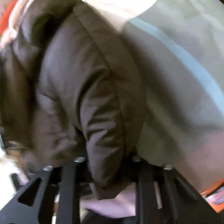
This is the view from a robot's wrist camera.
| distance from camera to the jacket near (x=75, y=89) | 0.070 meters. |
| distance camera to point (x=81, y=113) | 0.073 meters. |
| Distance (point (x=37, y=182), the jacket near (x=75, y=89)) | 0.074 meters. |
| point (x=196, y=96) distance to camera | 0.076 meters. |
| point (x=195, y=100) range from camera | 0.079 meters. |
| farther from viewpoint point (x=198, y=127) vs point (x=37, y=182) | Point (x=198, y=127). |
